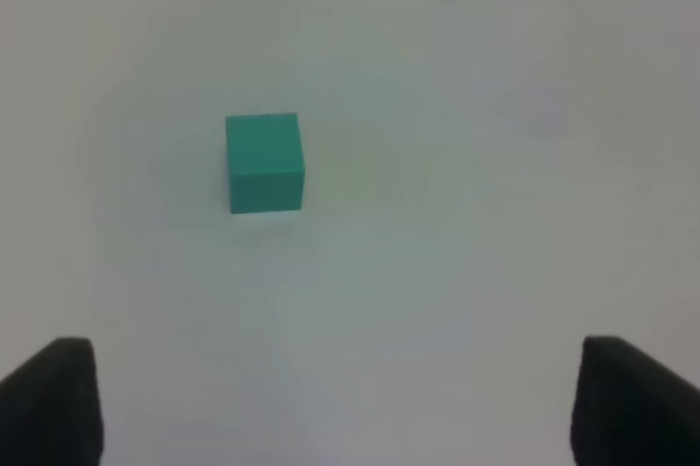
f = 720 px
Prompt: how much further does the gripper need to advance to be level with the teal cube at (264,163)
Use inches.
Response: 9.9 in

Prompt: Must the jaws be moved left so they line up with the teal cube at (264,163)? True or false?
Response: true

